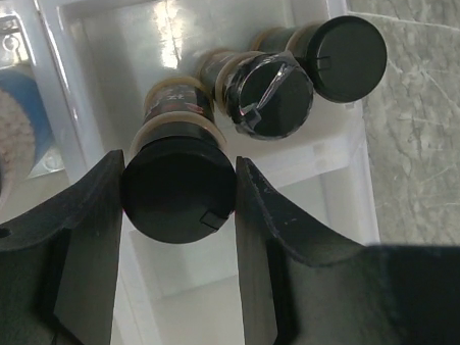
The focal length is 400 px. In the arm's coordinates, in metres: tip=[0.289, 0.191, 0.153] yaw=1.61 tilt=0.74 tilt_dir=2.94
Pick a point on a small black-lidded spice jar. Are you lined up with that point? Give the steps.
Small black-lidded spice jar: at (177, 196)
Spot straight below the gripper: (152, 111)
Error right in the picture ≈ -0.006 m (as if seen from straight overhead; perspective puts the point's pixel right of the landing spot)
Error up in the picture ≈ -0.004 m
Picture right, in the arm's axes = (cos(yaw), sin(yaw)) = (cos(1.61), sin(1.61)) = (-0.039, 0.999)
Picture up, in the arm's axes = (-sin(yaw), cos(yaw)) = (-0.999, -0.039)
Move = error right × picture right + error up × picture up = -0.006 × (-0.039, 0.999) + (-0.004) × (-0.999, -0.039) = (0.004, -0.006) m
Goal = tip + move = (0.289, 0.191) + (0.004, -0.006) = (0.293, 0.185) m
Length of the move = √(0.004² + (-0.006)²) = 0.007 m
Lined up (within 0.02 m)? 0.007 < 0.02, so yes
